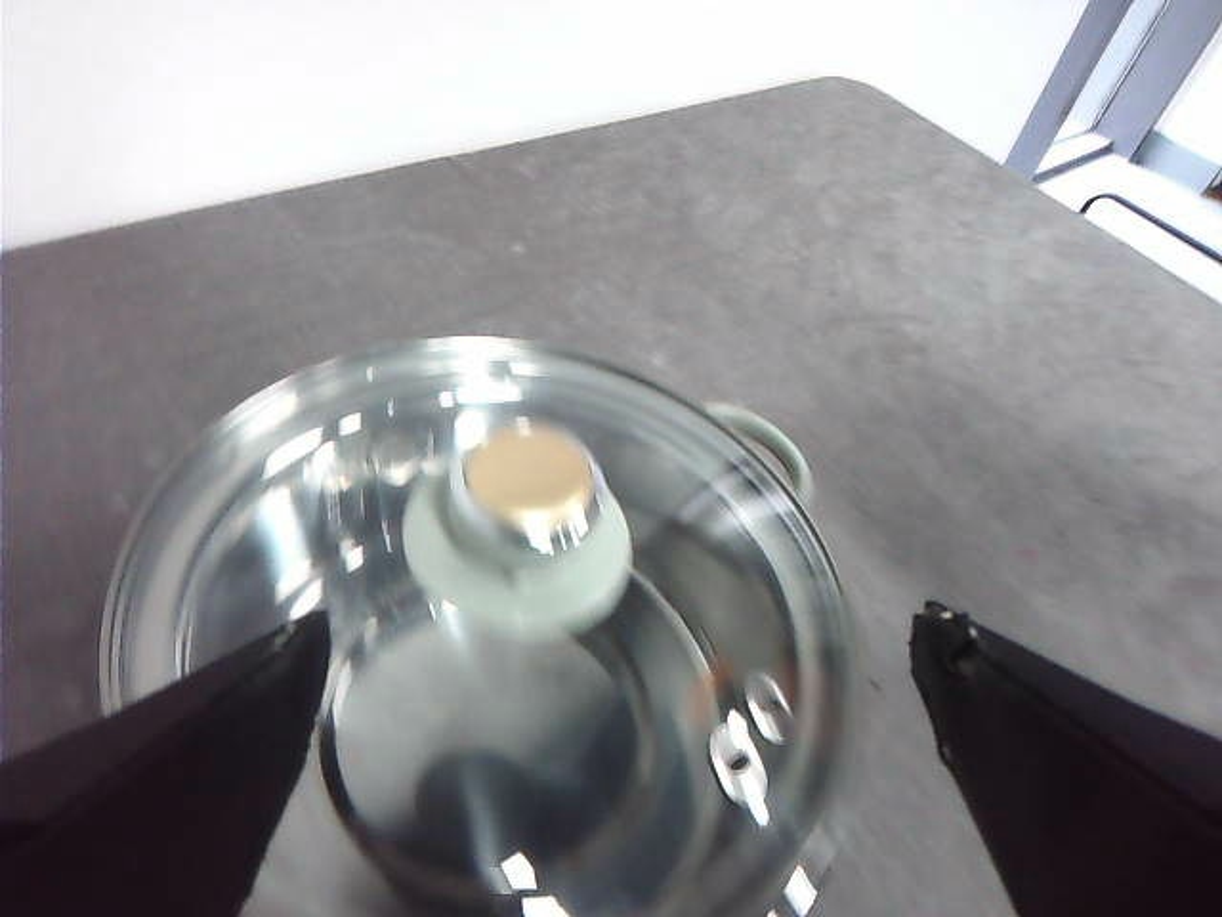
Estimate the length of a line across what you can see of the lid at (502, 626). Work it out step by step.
True size ≈ 25.1 cm
Endpoints: (107, 612), (847, 640)
Size in the image = √((847 − 107)² + (640 − 612)²) = 741 px
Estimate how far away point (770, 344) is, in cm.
64.9
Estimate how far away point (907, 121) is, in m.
0.975
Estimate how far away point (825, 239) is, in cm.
76.6
